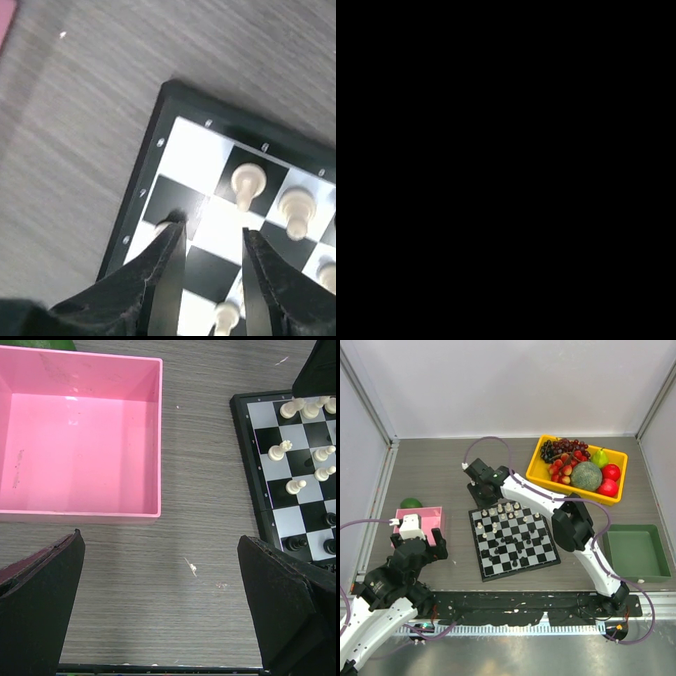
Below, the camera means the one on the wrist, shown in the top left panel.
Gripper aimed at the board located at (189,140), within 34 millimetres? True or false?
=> True.
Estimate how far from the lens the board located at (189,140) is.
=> 209 millimetres.
